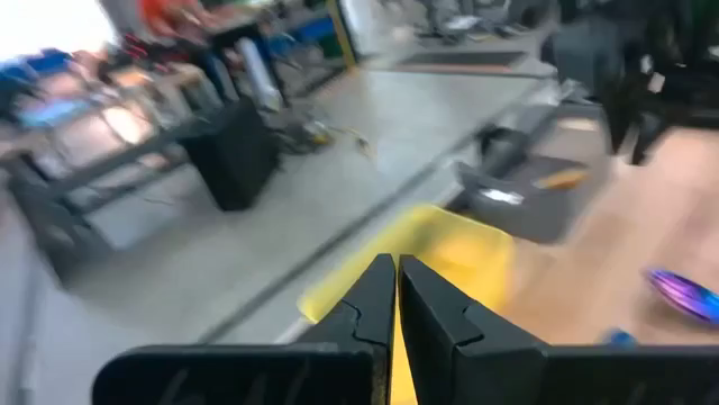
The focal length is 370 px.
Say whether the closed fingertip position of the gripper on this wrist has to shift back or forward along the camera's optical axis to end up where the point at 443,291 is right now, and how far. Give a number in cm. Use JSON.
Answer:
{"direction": "back", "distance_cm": 3.1}

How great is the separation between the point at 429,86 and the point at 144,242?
261.2 cm

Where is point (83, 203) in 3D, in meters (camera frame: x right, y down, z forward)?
(-1.988, -0.019, 2.566)

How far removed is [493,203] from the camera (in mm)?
430

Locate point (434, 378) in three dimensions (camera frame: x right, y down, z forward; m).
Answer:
(0.014, 0.034, 0.071)

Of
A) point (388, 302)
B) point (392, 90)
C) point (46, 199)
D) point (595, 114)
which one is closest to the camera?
point (388, 302)

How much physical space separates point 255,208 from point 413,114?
4.756 feet

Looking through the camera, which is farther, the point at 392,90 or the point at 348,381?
the point at 392,90

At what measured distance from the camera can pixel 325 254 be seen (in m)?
1.832

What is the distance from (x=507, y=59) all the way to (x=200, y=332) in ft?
10.753

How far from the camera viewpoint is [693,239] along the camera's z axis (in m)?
0.367

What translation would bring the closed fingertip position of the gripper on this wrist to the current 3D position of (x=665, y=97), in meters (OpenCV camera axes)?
(0.211, -0.098, 0.153)

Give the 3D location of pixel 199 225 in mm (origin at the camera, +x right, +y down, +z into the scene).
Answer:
(-1078, 130, 2395)

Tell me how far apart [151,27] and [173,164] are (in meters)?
1.108

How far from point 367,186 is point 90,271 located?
72.93 inches

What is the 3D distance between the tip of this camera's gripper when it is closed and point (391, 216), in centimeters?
183.7

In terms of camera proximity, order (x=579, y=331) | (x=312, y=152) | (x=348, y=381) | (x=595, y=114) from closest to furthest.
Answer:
(x=348, y=381) → (x=579, y=331) → (x=595, y=114) → (x=312, y=152)

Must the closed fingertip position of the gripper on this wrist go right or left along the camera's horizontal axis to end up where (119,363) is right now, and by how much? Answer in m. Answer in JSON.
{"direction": "left", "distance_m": 0.034}

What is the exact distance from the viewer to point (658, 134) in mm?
284

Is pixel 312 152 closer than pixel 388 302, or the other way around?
pixel 388 302

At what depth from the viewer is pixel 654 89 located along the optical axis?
0.265m

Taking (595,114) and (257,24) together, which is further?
(257,24)

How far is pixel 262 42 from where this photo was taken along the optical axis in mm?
3168

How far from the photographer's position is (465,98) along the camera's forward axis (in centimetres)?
290.7

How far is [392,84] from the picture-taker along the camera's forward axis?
3590 millimetres

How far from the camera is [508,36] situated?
12.553ft

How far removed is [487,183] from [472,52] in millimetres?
3755
